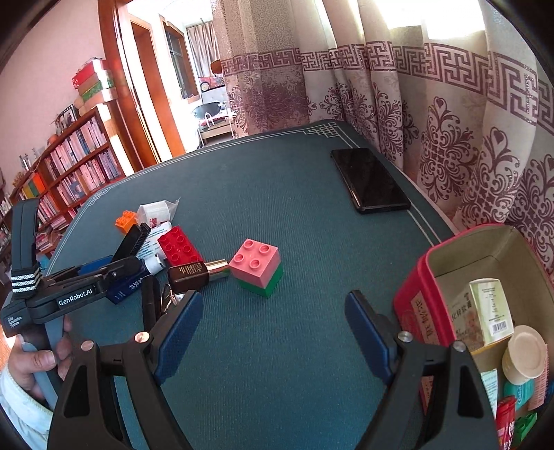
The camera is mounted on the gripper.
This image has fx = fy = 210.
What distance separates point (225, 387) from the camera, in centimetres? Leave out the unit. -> 13.6
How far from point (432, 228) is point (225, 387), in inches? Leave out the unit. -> 10.7
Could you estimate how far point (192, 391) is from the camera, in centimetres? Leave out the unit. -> 13.5
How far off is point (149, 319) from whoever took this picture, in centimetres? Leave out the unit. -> 16.9
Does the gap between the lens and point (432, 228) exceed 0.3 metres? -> Nope
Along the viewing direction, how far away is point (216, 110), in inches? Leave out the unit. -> 102.0
